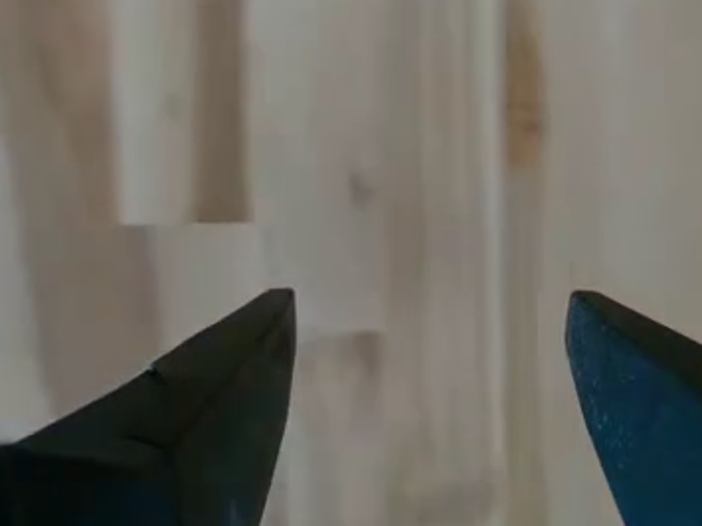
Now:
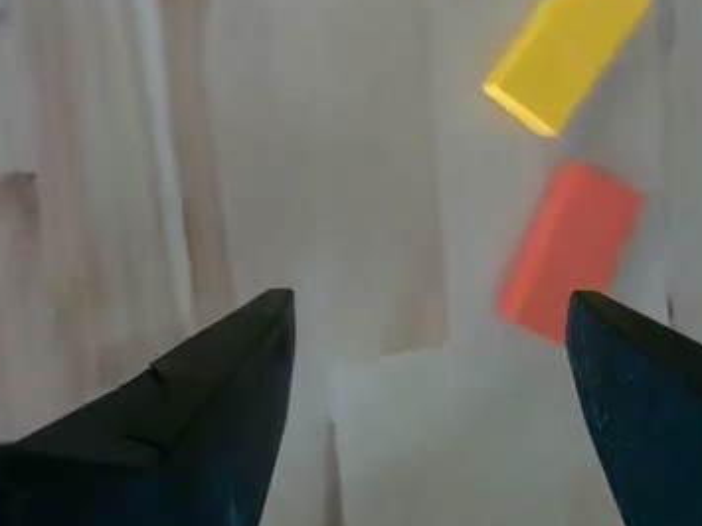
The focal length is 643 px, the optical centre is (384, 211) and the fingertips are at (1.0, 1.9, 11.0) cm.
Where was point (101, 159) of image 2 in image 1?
[440, 322]
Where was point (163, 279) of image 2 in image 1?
[481, 435]
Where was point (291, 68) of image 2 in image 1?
[611, 245]
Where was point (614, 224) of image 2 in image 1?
out of view
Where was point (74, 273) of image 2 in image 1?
[406, 425]
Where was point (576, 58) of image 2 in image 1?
out of view
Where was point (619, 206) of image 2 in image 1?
out of view
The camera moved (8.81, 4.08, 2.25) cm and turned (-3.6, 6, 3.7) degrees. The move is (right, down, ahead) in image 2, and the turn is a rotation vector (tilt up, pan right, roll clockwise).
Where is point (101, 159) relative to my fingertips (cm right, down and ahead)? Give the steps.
Same point in image 1: (440, 322)
Lens distortion: small
Without the rotation = (440, 322) rotated by (3.6, -6, -3.7) degrees = (378, 279)
Parallax in x = 378 - 101 = 277 px
Pixels from centre = 378 - 384 = -6 px
Depth = (focal length * move right - pixels from centre * move ahead) / parallax = (643 * 8.81 - (-6) * 2.25) / 277 = (5664.83 - (-13.5)) / 277 = 5678.33 / 277 = 20.5 cm
Right of the camera = (x - centre x) * depth / focal length = (101 - 384) * 20.5 / 643 = -9.0 cm
Down from the camera = (y - centre y) * depth / focal length = (159 - 211) * 20.5 / 643 = -1.7 cm
From the fingertips = (right, down, depth) - fingertips = (-9.0, -1.7, 20.5) - (1.0, 1.9, 11.0) = (-10.0, -3.6, 9.5) cm
Would the fingertips close on that exact spot? no
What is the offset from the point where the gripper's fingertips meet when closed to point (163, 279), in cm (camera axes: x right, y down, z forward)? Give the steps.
Same point in image 1: (481, 435)
Lens distortion: small
Without the rotation = (481, 435) rotated by (3.6, -6, -3.7) degrees = (424, 384)
Parallax in x = 424 - 163 = 261 px
Pixels from centre = 424 - 384 = 40 px
Depth = (focal length * move right - pixels from centre * move ahead) / parallax = (643 * 8.81 - 40 * 2.25) / 261 = (5664.83 - 90) / 261 = 5574.83 / 261 = 21.4 cm
Right of the camera = (x - centre x) * depth / focal length = (163 - 384) * 21.4 / 643 = -7.4 cm
Down from the camera = (y - centre y) * depth / focal length = (279 - 211) * 21.4 / 643 = 2.3 cm
From the fingertips = (right, down, depth) - fingertips = (-7.4, 2.3, 21.4) - (1.0, 1.9, 11.0) = (-8.4, 0.4, 10.4) cm
Would the fingertips close on that exact spot? no
